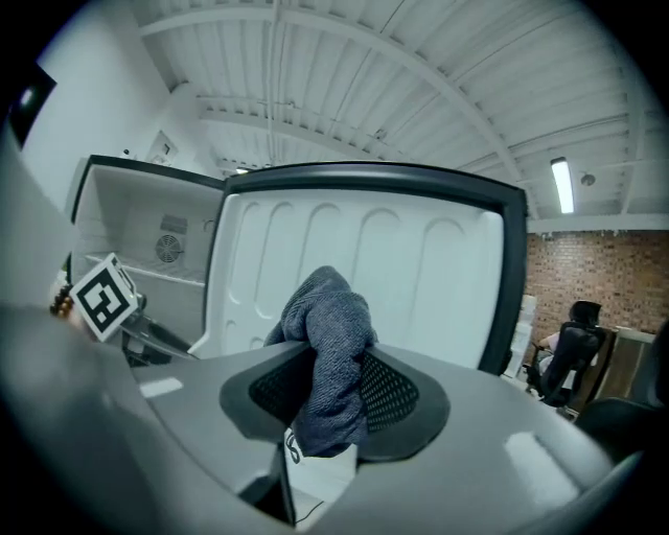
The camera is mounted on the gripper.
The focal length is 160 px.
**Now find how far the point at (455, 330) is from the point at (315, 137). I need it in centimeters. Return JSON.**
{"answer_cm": 260.8}

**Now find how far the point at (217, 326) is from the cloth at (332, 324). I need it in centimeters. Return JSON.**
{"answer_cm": 23.4}

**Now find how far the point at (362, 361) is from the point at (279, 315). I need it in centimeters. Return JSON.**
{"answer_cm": 12.7}

